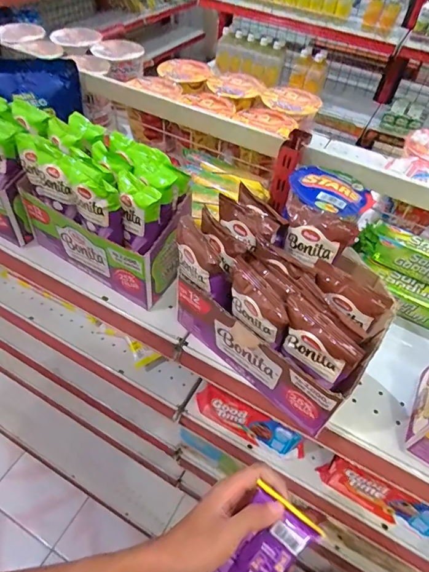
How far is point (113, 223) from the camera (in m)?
0.430
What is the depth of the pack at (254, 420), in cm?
56.7
